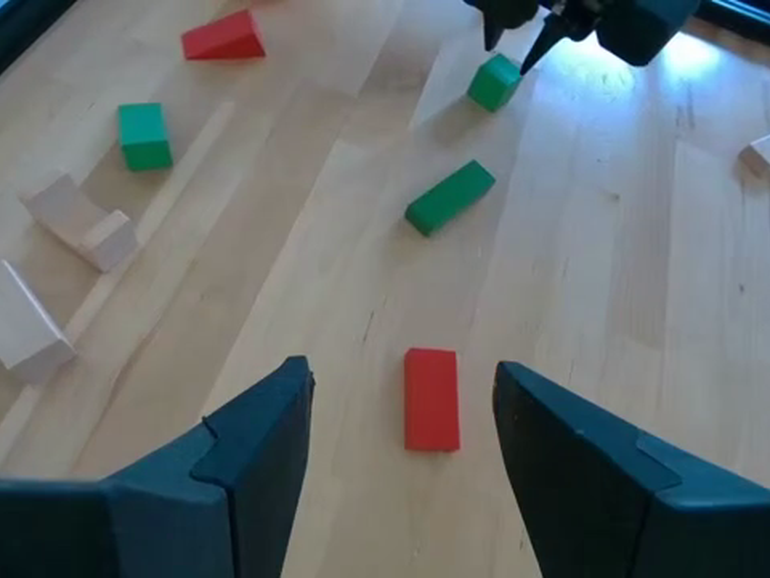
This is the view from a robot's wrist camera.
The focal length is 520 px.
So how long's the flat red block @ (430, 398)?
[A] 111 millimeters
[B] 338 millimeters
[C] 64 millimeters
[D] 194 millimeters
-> C
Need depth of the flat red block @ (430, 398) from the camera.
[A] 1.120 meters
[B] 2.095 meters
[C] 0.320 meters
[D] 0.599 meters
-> C
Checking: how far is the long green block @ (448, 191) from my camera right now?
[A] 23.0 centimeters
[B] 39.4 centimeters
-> B
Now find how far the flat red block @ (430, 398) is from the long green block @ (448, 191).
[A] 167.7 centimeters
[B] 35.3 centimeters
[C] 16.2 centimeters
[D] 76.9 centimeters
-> C
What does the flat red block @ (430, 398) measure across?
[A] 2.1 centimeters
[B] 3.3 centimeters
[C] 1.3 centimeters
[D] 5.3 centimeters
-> B
